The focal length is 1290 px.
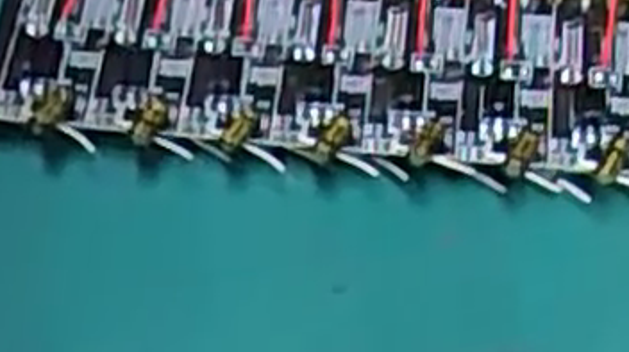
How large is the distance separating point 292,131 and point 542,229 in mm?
46

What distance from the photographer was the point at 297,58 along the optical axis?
22.8 cm

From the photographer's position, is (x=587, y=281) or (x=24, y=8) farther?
(x=24, y=8)

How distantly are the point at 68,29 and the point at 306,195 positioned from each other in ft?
0.168

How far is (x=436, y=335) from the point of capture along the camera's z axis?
0.679 feet

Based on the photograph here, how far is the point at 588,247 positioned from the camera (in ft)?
0.698

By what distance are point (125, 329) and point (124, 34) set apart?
0.177 ft

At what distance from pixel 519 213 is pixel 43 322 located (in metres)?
0.080

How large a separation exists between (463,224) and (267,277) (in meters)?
0.035

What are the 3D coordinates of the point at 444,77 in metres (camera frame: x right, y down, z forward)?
(0.023, -0.017, 0.225)

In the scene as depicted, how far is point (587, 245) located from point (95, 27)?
9.4 cm

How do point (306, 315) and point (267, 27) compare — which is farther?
point (267, 27)

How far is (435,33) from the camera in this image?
0.751 feet

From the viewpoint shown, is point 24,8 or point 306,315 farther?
point 24,8

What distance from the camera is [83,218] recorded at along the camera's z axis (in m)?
0.221

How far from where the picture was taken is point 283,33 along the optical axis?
232mm

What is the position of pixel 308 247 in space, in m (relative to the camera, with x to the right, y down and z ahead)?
(-0.001, 0.012, 0.217)

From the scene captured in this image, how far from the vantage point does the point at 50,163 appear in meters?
0.227

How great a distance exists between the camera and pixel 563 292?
209mm

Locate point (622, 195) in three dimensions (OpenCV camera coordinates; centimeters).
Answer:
(5.2, 0.3, 21.6)

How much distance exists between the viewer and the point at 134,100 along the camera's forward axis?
8.80 inches
